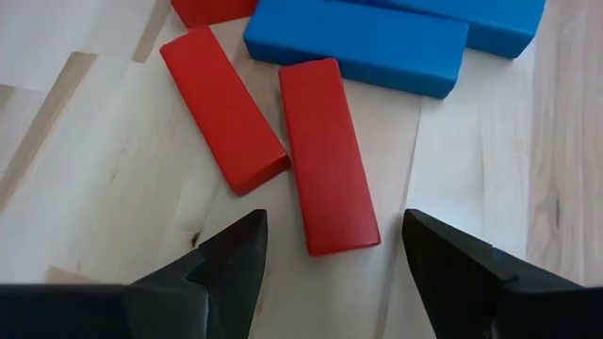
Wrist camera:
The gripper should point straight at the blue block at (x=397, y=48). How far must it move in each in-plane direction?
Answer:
Correction is 2.5 centimetres to the right and 5.9 centimetres up.
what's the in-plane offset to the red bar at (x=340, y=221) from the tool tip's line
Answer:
Go 0.1 centimetres to the right and 0.3 centimetres up.
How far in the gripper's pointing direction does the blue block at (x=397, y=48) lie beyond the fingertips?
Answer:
Approx. 3.7 centimetres.
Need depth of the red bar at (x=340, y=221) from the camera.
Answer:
Approximately 10.4 centimetres.
